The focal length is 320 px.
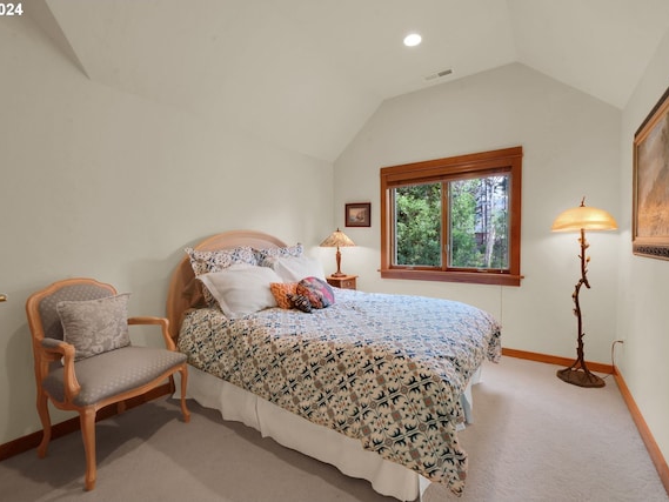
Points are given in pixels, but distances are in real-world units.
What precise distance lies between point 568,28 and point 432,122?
5.54ft

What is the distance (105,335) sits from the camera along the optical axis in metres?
2.10

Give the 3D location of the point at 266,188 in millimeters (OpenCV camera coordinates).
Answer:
(-777, -715, 3737)

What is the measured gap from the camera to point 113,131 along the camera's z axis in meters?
2.48

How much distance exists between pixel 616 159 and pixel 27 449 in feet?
16.2

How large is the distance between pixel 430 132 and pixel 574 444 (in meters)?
3.26

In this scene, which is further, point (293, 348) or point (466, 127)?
point (466, 127)

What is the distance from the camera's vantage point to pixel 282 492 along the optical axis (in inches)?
64.6

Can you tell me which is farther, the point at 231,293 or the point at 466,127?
the point at 466,127

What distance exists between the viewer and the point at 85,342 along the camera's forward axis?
2008 millimetres

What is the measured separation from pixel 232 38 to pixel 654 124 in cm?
293

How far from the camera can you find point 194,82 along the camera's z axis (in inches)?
109

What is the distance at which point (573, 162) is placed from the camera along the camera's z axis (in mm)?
3018

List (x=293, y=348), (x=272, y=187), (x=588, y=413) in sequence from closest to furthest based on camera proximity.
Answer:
(x=293, y=348)
(x=588, y=413)
(x=272, y=187)

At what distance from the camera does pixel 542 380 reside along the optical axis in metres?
2.81

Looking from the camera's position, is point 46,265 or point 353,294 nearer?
point 46,265

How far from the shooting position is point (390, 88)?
12.7ft

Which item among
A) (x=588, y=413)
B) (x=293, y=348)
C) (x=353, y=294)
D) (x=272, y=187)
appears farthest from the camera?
(x=272, y=187)

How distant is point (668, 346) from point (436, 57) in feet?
9.80

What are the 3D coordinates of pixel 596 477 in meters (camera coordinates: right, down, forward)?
(1.40, 1.21, 1.67)

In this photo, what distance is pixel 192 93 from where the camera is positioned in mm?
2841

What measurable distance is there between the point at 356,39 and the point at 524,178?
7.05ft

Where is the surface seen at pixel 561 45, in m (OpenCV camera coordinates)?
(1.78, -1.61, 2.47)
